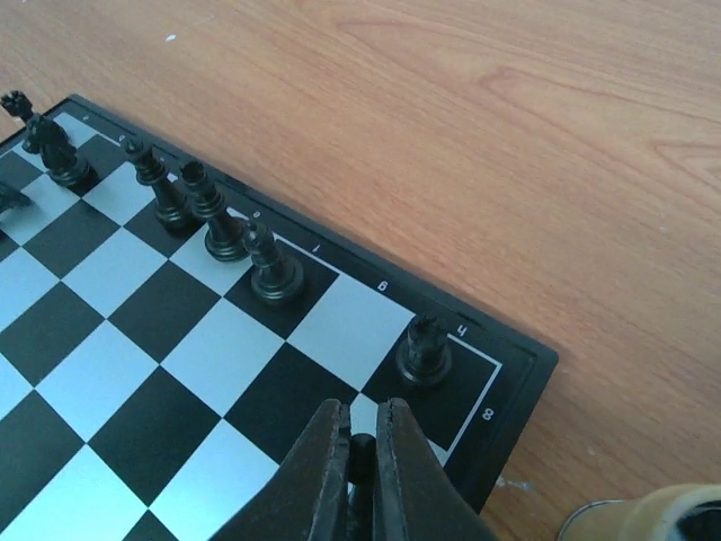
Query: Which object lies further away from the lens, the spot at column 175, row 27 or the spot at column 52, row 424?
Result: spot at column 175, row 27
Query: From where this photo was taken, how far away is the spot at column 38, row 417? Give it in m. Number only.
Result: 0.146
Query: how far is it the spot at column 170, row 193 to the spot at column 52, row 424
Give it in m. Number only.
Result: 0.090
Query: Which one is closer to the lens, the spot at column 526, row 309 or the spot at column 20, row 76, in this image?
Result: spot at column 526, row 309
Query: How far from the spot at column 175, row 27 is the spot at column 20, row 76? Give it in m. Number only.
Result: 0.106
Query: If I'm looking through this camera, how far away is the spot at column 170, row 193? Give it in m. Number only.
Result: 0.173
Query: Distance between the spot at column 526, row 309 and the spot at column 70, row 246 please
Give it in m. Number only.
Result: 0.188
